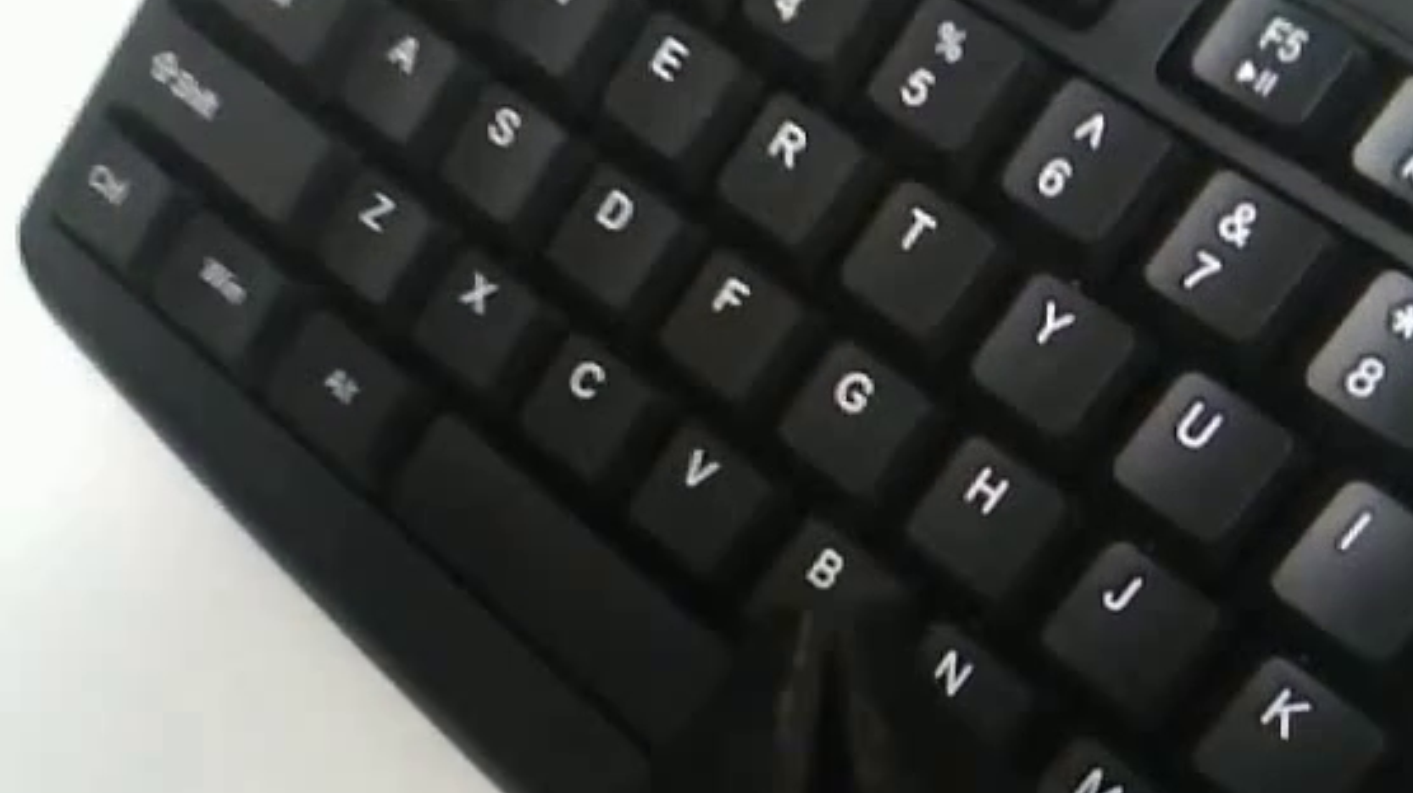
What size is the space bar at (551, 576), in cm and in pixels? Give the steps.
True size ≈ 4.8 cm
Edge pixels: (415, 458), (687, 695)
Size in the image = √((687 - 415)² + (695 - 458)²) = 361 px
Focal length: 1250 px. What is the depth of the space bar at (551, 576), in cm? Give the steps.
Distance = focal length × true size / size in the image = 1250 × 4.8 / 361 = 16.6 cm
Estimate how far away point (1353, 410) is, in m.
0.129
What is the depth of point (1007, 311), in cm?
14.1
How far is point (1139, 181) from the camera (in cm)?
13.6
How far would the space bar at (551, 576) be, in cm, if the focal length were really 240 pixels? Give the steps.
Distance = focal length × true size / size in the image = 240 × 4.8 / 361 = 3.2 cm
